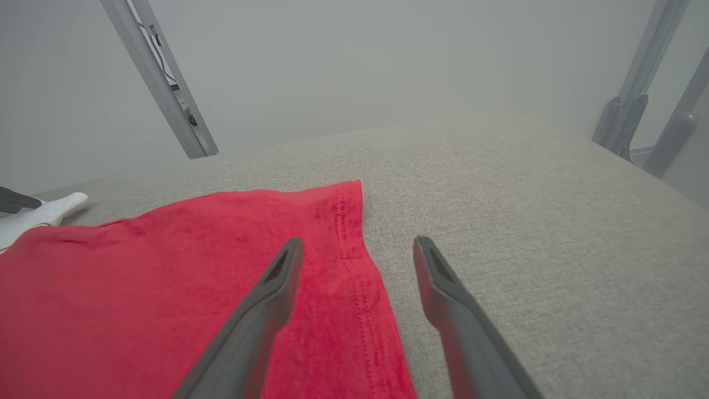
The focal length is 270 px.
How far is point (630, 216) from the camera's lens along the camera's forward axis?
0.555 ft

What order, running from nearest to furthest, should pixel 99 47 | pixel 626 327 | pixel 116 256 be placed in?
pixel 626 327 → pixel 116 256 → pixel 99 47

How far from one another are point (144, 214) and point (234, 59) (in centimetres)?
45.3

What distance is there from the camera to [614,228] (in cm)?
16.2

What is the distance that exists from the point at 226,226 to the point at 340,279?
85mm

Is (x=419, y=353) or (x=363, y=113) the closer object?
(x=419, y=353)

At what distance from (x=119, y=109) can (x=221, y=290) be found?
63.4cm

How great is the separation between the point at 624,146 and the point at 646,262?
2.521ft

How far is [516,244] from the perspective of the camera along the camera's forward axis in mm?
160

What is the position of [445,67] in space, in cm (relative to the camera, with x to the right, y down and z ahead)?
(18.7, -31.6, 55.4)

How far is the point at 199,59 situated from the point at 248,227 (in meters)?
0.527

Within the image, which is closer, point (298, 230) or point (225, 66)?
point (298, 230)

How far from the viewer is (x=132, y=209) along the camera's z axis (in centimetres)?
23.6

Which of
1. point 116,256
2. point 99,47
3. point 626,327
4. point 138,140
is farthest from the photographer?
point 138,140

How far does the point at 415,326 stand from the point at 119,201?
0.286 metres

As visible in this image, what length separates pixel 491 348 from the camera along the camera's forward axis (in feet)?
0.202

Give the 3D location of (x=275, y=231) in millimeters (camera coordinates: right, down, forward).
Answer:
(-49, 6, 169)

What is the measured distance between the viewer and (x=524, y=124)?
293 mm

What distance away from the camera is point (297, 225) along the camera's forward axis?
0.561 feet

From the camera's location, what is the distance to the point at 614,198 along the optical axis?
0.602ft

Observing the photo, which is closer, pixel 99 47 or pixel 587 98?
pixel 99 47

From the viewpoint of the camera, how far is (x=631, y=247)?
0.492 feet

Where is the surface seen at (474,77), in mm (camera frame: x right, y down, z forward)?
(253, -305, 568)
